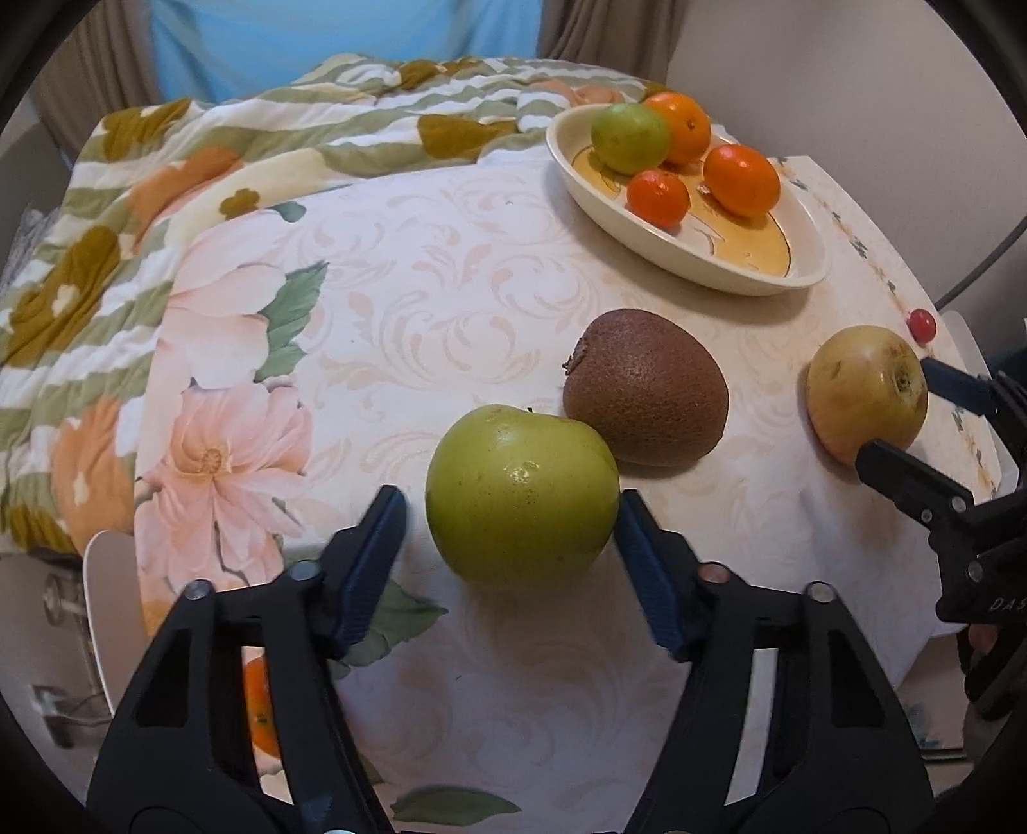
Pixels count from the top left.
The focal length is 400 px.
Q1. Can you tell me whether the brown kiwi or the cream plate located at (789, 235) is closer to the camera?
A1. the brown kiwi

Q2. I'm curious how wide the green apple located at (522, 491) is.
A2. 4.9 cm

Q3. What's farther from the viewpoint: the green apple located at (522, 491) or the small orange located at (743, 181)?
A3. the small orange

